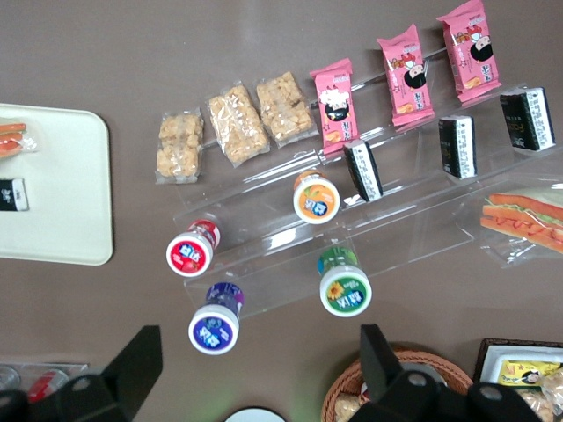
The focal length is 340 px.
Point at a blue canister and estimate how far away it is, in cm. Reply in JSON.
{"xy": [214, 325], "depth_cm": 37.4}
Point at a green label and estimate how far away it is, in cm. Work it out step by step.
Location: (345, 294)
Opposite edges: (333, 308), (359, 281)
Size in pixels = √((359 − 333)² + (308 − 281)²) = 37 px
Actual size ≈ 4.1 cm
Depth = focal length × actual size ÷ size in pixels = 340 × 4.1 ÷ 37 = 37.7 cm
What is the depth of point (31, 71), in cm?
53.0
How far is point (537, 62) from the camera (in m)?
0.512
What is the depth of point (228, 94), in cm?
51.0
